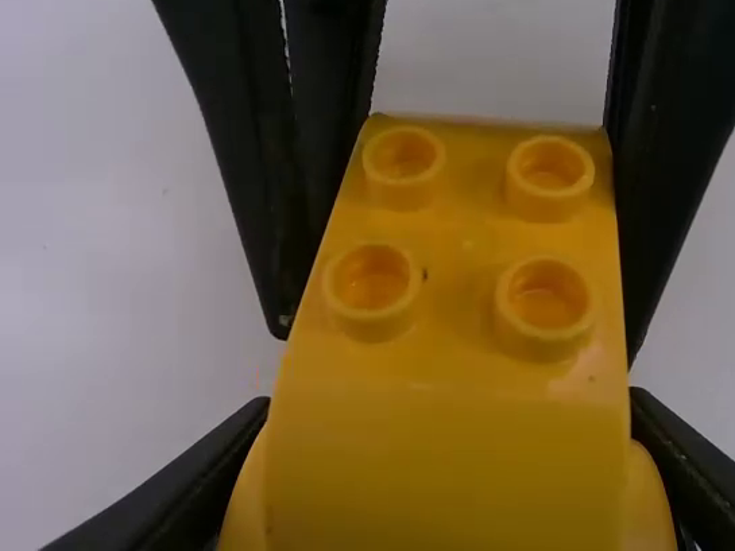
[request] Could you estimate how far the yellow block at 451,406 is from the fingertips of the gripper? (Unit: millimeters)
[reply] 49
